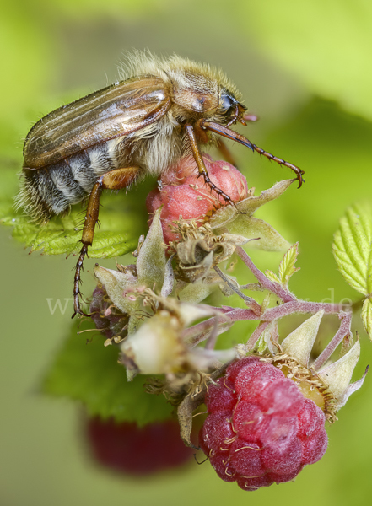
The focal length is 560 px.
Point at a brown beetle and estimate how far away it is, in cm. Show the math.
Position in the image: (129, 138)
Edge pixels: (18, 199), (233, 85)
Size in pixels = sqrt((233 - 18)^2 + (199 - 85)^2) = 243 px
Physical size ≈ 1.9 cm
Distance = focal length * physical size / size in pixels = 560 * 1.9 / 243 = 4.4 cm
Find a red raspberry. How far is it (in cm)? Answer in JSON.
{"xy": [260, 426], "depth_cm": 3.4}
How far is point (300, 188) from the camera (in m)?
0.058
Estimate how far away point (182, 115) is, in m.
0.043
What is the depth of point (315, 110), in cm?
6.1
